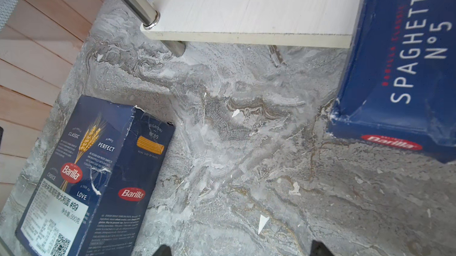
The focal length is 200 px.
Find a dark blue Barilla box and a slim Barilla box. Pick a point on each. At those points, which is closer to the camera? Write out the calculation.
Dark blue Barilla box: at (410, 102), depth ≈ 10.8 cm
Slim Barilla box: at (79, 224), depth ≈ 22.2 cm
Comparison: 10.8 < 22.2
Closer: dark blue Barilla box
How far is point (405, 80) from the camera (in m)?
0.112
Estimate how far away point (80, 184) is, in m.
0.240
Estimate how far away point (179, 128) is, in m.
0.305
